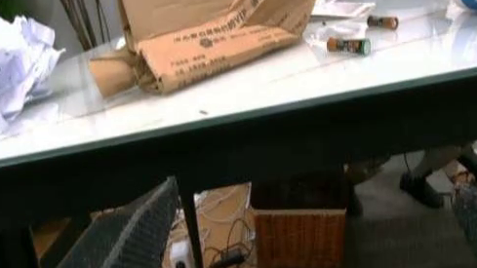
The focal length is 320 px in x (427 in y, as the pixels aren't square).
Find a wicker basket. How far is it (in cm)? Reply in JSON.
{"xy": [298, 235], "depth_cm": 105.4}
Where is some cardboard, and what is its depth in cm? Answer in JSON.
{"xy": [197, 19], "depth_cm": 32.9}
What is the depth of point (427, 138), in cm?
22.2
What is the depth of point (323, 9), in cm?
46.9
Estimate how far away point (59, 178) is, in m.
0.22
